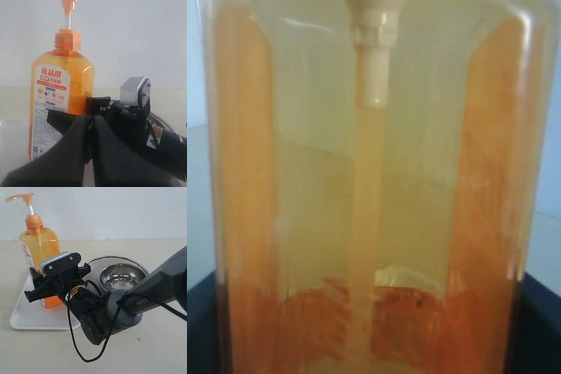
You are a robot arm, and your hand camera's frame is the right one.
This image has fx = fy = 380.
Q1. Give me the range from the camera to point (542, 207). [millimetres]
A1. 425 mm

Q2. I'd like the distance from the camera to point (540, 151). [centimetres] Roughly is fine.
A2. 40 cm

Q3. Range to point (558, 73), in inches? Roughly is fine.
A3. 14 in

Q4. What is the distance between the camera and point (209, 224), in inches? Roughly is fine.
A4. 16 in

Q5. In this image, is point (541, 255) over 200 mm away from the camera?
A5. Yes

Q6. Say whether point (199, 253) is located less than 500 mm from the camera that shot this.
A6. Yes

